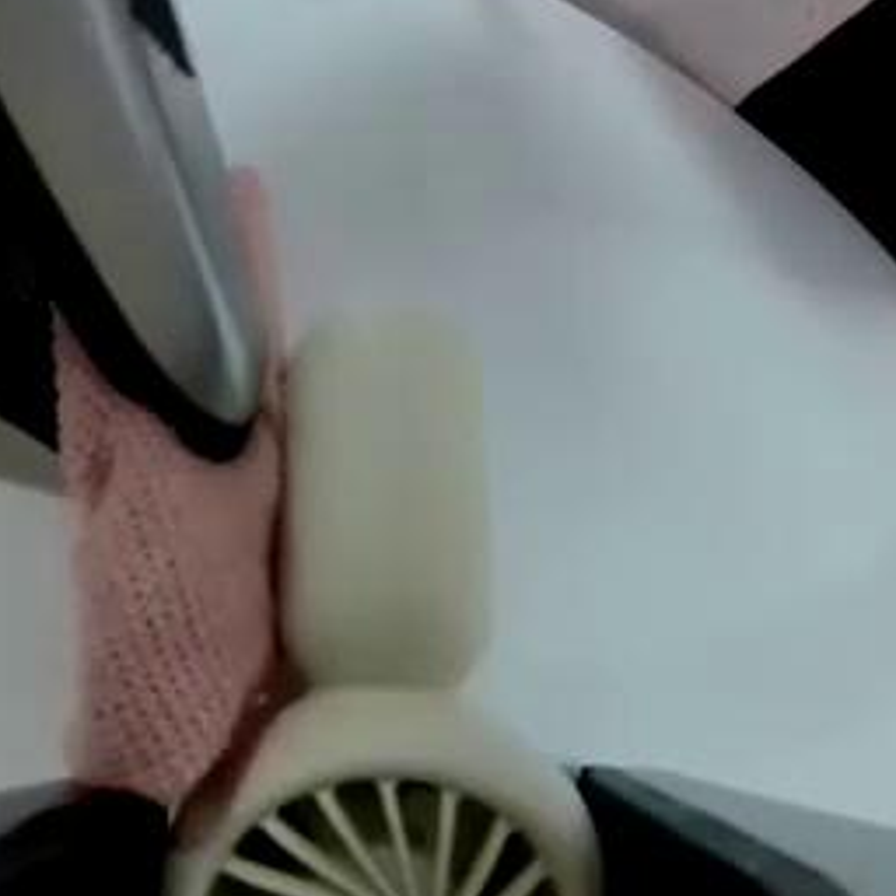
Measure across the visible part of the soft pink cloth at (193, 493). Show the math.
Physical size ≈ 3.1 cm
Edges: (64, 493), (278, 493)
Size in pixels = 278 − 64 = 214 px
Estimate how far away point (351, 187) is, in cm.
14.3
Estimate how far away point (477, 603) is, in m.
0.08
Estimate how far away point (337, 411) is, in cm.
7.8
